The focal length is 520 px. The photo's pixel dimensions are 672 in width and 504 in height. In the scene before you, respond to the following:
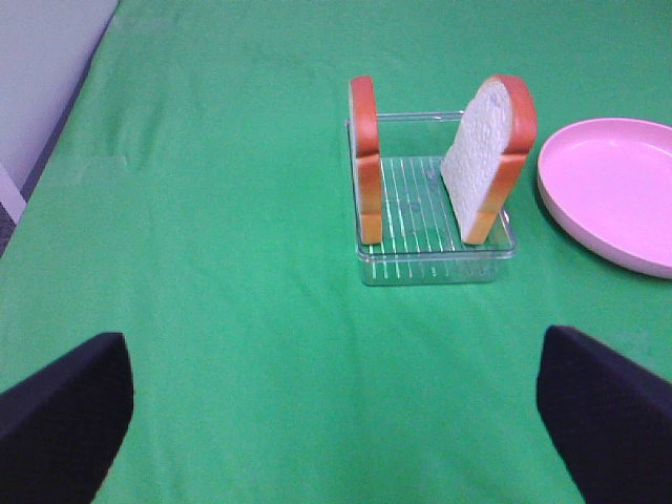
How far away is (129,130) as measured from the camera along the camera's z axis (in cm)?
61.0

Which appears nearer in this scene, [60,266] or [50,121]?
[60,266]

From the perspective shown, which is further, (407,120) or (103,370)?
(407,120)

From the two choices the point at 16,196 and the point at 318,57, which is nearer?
the point at 16,196

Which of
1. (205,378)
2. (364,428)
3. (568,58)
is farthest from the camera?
(568,58)

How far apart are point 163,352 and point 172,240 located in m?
0.119

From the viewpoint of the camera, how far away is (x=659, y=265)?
440 millimetres

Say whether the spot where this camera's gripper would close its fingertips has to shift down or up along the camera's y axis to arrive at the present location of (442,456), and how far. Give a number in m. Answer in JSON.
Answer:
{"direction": "down", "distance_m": 0.129}

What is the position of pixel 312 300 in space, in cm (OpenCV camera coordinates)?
(-1.9, 6.3, 45.3)

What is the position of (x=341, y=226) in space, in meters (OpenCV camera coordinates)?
(0.008, -0.003, 0.512)

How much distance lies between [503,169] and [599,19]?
20.38 inches

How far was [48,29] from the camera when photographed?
2.038ft

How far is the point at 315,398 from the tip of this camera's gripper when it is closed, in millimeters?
292

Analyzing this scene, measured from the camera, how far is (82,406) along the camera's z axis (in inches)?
3.89

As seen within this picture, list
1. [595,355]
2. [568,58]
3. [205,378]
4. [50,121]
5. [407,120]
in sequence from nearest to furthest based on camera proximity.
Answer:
1. [595,355]
2. [205,378]
3. [407,120]
4. [50,121]
5. [568,58]

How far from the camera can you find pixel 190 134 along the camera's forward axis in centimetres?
60.6

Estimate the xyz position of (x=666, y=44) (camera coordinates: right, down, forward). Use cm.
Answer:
(46.9, -26.1, 73.8)

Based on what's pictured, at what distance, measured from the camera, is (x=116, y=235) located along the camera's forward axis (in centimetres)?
50.4

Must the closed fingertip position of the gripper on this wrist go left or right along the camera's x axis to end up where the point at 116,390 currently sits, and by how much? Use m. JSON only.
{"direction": "left", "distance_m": 0.047}

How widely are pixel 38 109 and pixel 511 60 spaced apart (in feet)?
1.969

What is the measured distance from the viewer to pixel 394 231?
0.506m

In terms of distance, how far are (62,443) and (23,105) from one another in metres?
0.591

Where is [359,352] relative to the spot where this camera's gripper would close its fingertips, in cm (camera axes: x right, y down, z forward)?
(2.1, 6.8, 30.0)

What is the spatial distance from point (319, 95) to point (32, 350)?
424 millimetres

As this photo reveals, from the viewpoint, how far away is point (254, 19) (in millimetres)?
790

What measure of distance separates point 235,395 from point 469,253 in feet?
0.719

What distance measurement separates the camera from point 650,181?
547 millimetres
